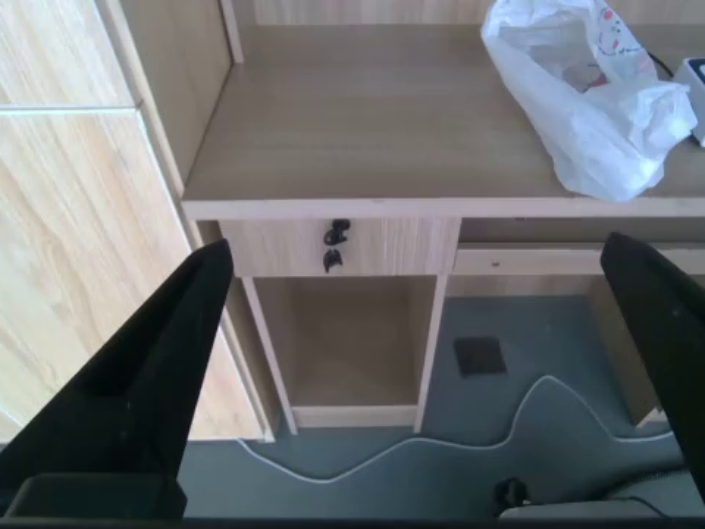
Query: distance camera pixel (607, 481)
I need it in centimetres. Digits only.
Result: 91.7
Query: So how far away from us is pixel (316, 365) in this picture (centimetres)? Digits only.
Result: 97.3
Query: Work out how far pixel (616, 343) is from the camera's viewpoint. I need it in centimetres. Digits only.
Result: 105.0
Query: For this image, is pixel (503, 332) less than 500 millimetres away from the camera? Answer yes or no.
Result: no
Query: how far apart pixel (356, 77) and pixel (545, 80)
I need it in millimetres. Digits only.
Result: 257
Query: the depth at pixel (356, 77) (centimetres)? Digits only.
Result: 67.1
